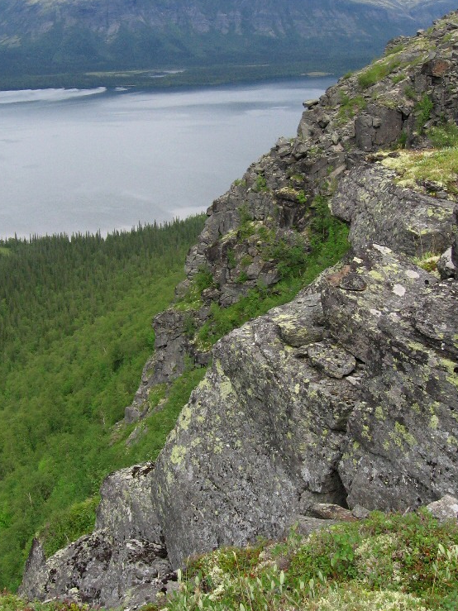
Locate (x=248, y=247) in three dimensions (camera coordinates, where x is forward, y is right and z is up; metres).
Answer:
(43.62, 1.58, 4.74)

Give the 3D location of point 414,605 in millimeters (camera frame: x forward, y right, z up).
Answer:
(8098, 2774, -4487)

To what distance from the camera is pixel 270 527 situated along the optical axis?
13067 millimetres

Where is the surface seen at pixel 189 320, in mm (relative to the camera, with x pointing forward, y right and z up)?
(49606, -3660, -1381)

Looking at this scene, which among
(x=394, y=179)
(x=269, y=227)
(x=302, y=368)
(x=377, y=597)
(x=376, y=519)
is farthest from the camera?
(x=269, y=227)

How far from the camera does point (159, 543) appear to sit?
1544cm

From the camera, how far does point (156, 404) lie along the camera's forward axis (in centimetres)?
4729

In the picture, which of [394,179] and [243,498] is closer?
[243,498]

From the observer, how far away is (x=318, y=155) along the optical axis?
39.9 m

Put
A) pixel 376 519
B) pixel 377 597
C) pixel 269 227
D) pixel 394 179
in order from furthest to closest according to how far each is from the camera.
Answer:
pixel 269 227 → pixel 394 179 → pixel 376 519 → pixel 377 597

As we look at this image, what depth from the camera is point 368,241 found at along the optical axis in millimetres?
17710

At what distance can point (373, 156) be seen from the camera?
2050cm

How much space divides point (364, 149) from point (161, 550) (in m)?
30.5

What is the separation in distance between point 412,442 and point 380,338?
239 cm

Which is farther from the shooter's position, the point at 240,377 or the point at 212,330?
the point at 212,330

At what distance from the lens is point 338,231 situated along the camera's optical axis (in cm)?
3552

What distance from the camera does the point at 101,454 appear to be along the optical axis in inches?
1904

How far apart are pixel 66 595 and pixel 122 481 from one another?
3.93m

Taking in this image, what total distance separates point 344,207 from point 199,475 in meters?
10.9

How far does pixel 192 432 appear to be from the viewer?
15.3 m

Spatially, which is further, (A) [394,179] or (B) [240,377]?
(A) [394,179]

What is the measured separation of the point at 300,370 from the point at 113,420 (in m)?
61.8

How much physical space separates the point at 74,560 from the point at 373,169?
15.9 meters
